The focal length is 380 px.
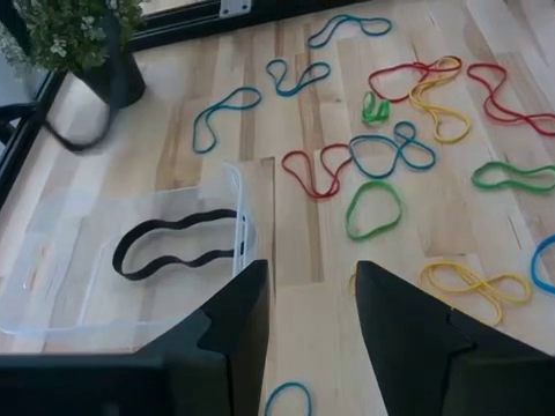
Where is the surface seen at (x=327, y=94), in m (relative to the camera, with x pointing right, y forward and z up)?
(0.062, 0.461, 0.140)

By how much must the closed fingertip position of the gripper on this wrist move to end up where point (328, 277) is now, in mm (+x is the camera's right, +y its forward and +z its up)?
(35, 221, -42)

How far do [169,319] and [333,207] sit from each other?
7.37 inches

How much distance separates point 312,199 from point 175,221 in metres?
0.143

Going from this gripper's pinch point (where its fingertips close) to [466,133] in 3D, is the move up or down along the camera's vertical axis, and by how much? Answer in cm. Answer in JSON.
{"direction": "up", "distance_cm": 9.7}

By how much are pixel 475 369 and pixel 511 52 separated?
495 mm

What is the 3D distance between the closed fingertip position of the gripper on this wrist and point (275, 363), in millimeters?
219

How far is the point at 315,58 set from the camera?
505 mm

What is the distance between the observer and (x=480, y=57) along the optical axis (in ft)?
1.437

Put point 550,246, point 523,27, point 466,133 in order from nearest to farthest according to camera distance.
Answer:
1. point 550,246
2. point 466,133
3. point 523,27

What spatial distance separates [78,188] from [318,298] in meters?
0.334

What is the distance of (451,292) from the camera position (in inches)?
11.83

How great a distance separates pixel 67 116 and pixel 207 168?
0.277 metres

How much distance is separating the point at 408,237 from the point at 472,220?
2.27 inches

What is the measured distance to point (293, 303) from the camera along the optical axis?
12.79 inches

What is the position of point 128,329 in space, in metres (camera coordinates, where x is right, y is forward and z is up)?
(-0.138, 0.345, -0.113)

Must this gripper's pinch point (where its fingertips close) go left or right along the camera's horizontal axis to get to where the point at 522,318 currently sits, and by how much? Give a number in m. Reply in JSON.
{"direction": "right", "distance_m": 0.174}

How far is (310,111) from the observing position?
45.1 centimetres

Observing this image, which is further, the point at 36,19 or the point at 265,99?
the point at 265,99

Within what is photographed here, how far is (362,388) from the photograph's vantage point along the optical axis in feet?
0.908

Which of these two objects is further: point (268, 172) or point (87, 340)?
point (268, 172)

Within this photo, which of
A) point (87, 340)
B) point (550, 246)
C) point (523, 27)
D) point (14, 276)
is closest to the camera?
point (550, 246)

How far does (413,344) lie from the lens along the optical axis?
0.230 ft

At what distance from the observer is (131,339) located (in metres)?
0.339

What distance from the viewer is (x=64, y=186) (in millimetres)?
475

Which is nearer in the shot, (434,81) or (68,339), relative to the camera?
(68,339)

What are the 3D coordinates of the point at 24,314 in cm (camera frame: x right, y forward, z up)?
(-25.9, 38.0, -11.0)
